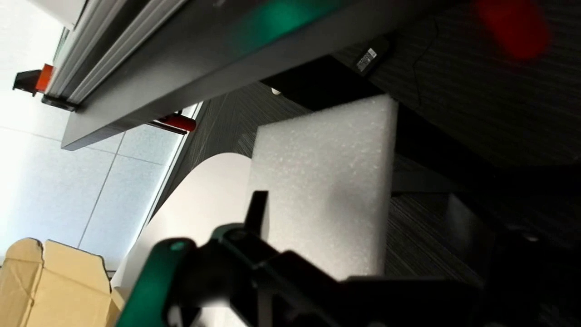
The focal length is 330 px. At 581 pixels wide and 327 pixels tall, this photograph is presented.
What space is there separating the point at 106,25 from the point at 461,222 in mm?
243

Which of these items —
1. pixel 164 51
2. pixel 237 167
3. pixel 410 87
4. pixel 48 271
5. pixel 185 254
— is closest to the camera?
pixel 185 254

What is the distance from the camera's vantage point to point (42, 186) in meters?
2.29

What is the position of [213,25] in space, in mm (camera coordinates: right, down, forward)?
(-35, -62, 147)

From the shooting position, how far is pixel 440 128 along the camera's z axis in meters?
0.99

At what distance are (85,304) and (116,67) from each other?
24.4cm

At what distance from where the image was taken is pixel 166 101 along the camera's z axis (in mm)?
184

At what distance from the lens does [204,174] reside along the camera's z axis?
0.34 metres

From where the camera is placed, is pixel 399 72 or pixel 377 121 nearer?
pixel 377 121

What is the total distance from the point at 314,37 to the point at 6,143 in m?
2.64

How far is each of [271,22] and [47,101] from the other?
1.465ft

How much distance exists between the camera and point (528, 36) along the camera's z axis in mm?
185

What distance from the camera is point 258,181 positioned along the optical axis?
22.6 cm

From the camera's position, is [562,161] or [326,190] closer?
[326,190]

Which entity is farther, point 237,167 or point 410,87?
point 410,87

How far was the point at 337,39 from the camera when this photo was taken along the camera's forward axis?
9.8 centimetres

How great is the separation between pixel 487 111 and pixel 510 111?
0.185 feet

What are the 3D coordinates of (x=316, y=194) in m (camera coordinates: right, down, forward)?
(0.013, 0.016, 0.183)

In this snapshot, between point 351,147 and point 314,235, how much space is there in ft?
0.17

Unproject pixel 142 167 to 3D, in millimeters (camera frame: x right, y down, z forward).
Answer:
(-1162, 20, 2580)

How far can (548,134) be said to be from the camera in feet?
2.58

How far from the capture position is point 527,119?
2.713 ft

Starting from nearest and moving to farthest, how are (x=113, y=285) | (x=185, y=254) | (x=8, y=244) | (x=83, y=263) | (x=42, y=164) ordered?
(x=185, y=254) → (x=83, y=263) → (x=113, y=285) → (x=42, y=164) → (x=8, y=244)
